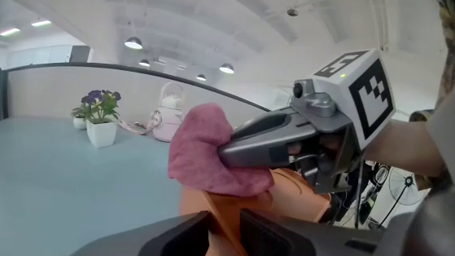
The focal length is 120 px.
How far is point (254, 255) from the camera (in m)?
0.070
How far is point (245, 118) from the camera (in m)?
0.793
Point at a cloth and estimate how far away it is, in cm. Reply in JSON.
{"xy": [196, 165], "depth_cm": 11.3}
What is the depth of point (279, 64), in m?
3.203
